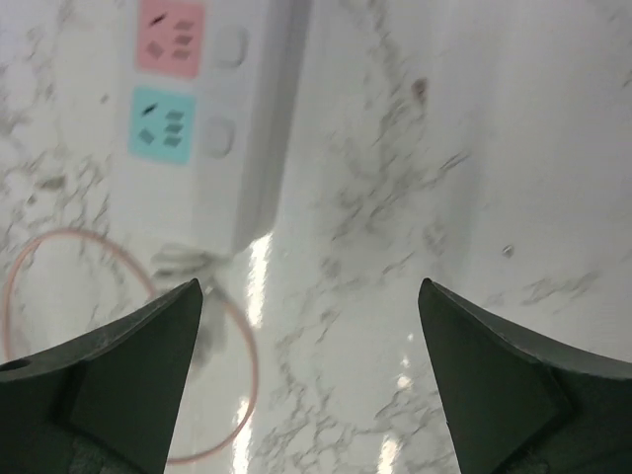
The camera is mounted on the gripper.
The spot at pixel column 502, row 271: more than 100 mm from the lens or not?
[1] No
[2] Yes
2

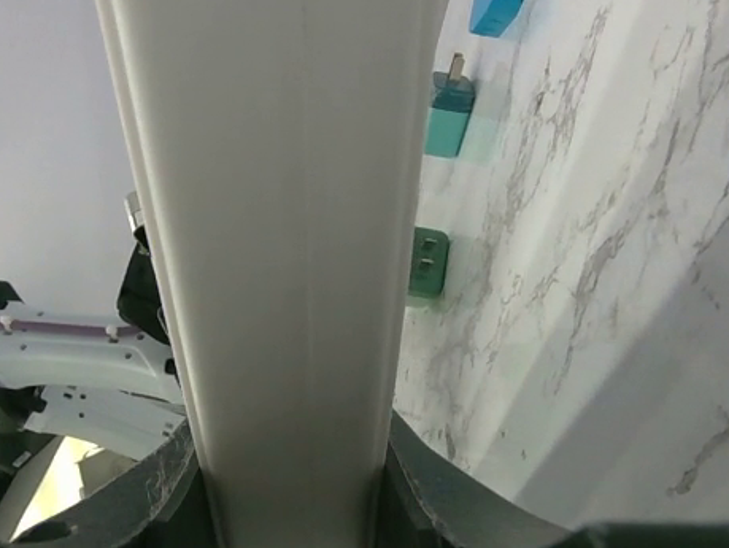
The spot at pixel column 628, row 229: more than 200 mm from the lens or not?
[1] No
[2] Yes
1

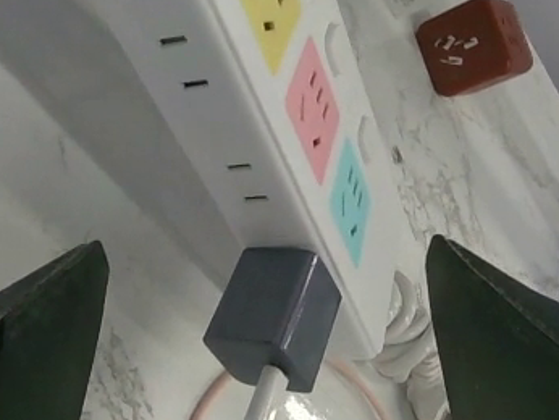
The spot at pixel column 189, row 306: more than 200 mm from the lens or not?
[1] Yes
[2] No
1

